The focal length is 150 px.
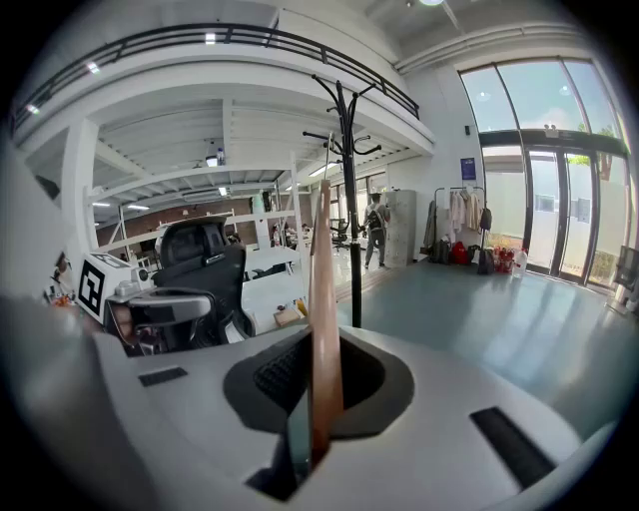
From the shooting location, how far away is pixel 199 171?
3.084 ft

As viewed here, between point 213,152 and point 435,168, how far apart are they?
4.637 metres

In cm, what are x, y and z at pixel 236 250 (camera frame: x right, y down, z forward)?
(-43.9, -1.3, 72.2)

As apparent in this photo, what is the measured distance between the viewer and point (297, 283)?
176.4 cm

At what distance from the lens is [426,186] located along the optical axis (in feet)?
9.469

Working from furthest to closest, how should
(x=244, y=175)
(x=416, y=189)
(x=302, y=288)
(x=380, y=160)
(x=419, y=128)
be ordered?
1. (x=380, y=160)
2. (x=416, y=189)
3. (x=419, y=128)
4. (x=302, y=288)
5. (x=244, y=175)

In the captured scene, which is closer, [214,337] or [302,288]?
[214,337]

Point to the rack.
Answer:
(348, 200)

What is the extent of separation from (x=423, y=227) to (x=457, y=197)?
105.6 centimetres

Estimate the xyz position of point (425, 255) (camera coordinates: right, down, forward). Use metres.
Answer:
(2.560, 0.083, 3.248)

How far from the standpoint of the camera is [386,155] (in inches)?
138.75

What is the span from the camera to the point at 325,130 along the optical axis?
2316 mm

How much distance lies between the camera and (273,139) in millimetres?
2411

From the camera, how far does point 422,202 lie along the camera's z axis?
120.61 inches

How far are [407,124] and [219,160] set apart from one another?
299.5 centimetres

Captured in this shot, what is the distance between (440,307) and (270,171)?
2446 millimetres

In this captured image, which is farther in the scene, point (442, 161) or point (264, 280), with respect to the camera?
point (442, 161)

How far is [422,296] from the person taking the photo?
1.784 meters
